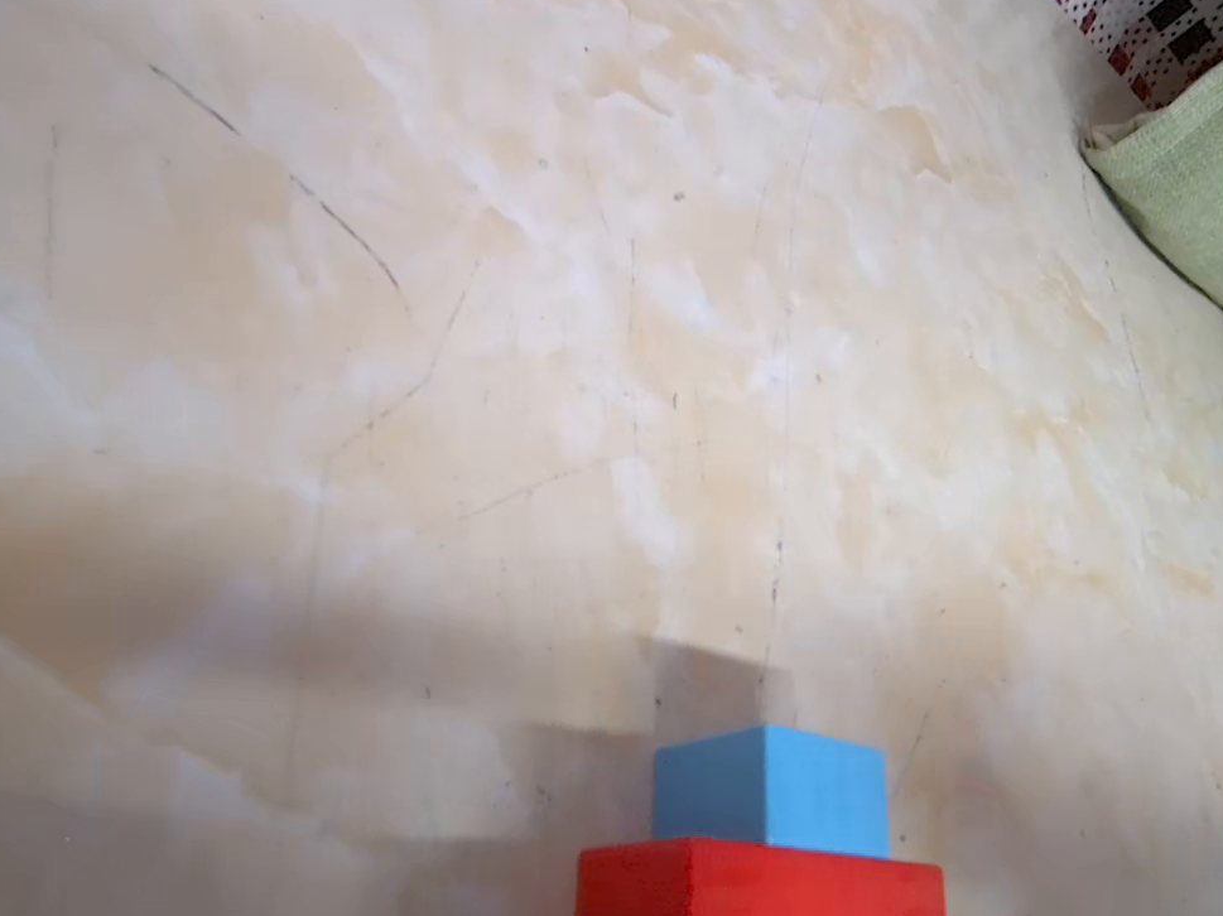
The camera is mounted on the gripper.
the small blue brick at <786, 789> span:
1.7 inches
depth of the small blue brick at <786, 789>:
5.8 inches
